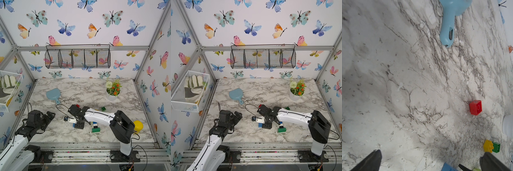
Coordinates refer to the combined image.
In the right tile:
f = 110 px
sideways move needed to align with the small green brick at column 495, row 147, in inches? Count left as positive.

-10.2

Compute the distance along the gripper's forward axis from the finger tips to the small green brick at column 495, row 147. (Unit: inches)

8.8

